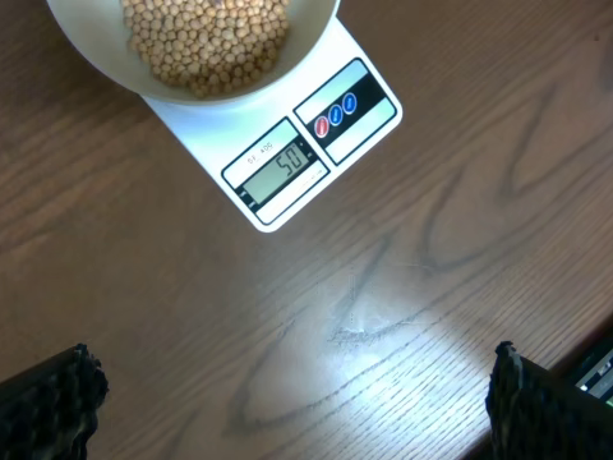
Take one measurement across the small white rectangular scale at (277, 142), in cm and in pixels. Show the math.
Real size ≈ 15.0 cm
Edges: (205, 169), (354, 42)
Size in the image = √((354 − 205)² + (169 − 42)²) = 196 px
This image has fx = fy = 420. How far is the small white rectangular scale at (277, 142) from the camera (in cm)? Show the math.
Depth = focal length × real size / size in the image = 420 × 15.0 / 196 = 32.1 cm
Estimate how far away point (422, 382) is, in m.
0.357
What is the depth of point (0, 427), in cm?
6.7
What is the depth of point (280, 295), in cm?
34.1
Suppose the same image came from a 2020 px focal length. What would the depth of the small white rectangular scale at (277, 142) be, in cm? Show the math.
Depth = focal length × real size / size in the image = 2020 × 15.0 / 196 = 154.6 cm
